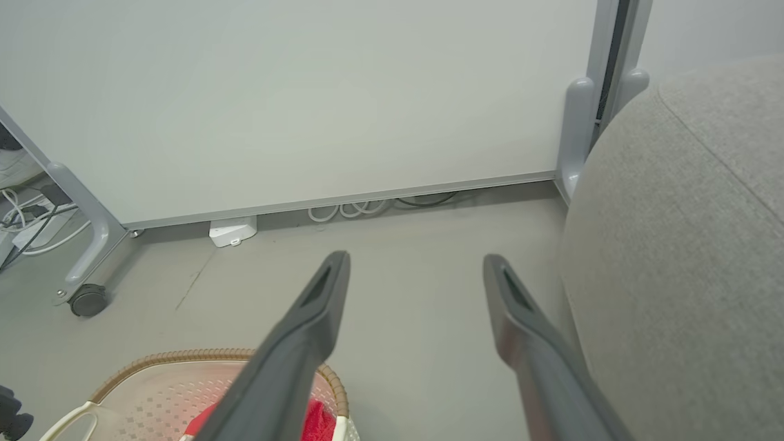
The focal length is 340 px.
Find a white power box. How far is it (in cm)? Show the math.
Position in the image: (233, 231)
Edge pixels: (209, 235), (257, 229)
Size in the image = sqrt((257 - 209)^2 + (235 - 229)^2) = 48 px
Actual size: about 10.0 cm
Distance = focal length * actual size / size in the image = 340 * 10.0 / 48 = 70.8 cm
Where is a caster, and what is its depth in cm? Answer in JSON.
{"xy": [88, 300], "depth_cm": 63.5}
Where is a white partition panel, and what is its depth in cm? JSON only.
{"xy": [290, 103], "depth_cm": 53.4}
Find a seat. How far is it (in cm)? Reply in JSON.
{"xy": [724, 242], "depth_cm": 16.6}
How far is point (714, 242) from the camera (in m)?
0.170
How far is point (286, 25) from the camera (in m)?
0.456
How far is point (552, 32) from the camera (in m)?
0.459
